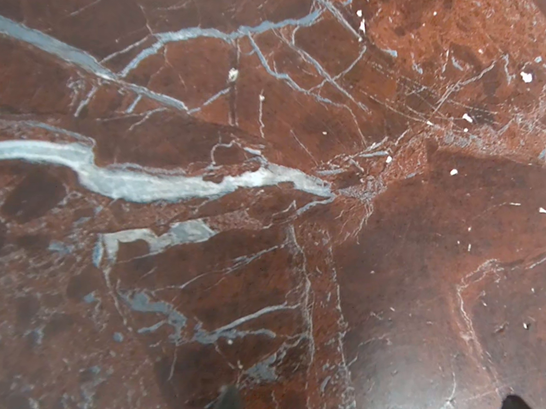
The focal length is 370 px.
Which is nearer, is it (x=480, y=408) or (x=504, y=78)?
(x=480, y=408)

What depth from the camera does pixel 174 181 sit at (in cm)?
14.4

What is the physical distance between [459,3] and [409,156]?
0.079 metres

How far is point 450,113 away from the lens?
15.3cm

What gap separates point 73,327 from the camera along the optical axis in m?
0.136

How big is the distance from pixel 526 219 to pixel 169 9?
0.170 meters

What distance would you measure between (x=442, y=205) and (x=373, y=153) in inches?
1.46

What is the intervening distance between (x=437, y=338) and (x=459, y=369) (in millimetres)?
16

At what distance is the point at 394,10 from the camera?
159 mm

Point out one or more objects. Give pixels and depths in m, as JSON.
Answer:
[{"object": "tabletop", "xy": [412, 52], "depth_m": 0.157}]

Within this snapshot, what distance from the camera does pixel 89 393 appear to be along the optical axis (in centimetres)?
13.3

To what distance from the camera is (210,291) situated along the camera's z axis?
13.9 centimetres

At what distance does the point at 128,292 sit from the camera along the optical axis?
0.138m

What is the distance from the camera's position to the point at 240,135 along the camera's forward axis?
148 mm

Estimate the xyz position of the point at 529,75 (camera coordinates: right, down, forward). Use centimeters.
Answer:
(12.6, -6.1, 15.8)

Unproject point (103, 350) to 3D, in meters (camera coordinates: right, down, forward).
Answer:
(-0.051, 0.044, 0.135)
